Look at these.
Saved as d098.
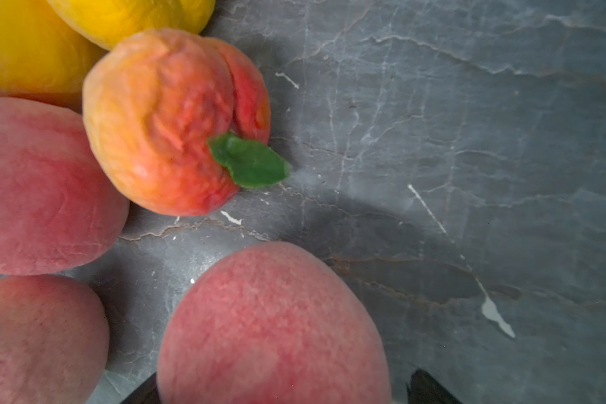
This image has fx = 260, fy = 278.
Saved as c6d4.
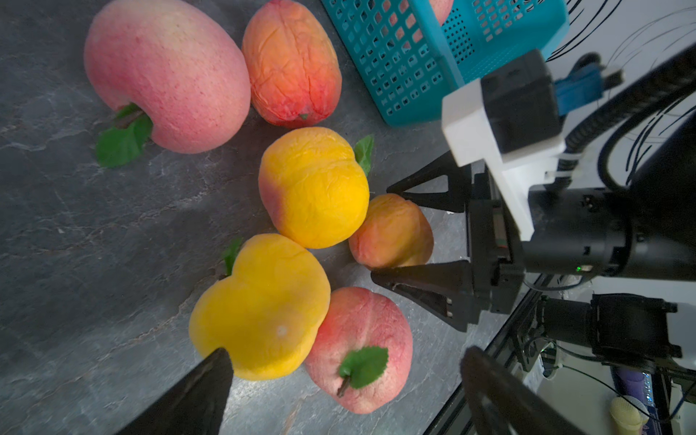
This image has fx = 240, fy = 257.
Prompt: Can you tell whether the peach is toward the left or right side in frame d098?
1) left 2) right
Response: 1

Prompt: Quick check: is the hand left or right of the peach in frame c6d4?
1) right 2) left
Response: 1

